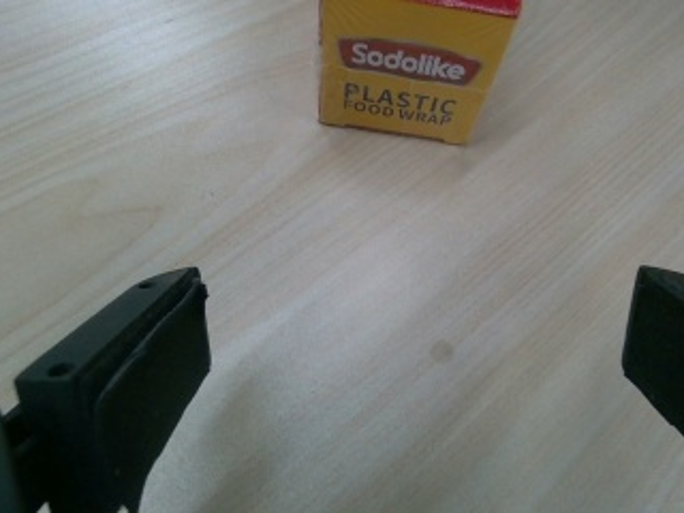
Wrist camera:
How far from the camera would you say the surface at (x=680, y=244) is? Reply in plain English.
That's 14.9 cm.
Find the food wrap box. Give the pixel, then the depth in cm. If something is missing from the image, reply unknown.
(x=415, y=67), 13.5 cm
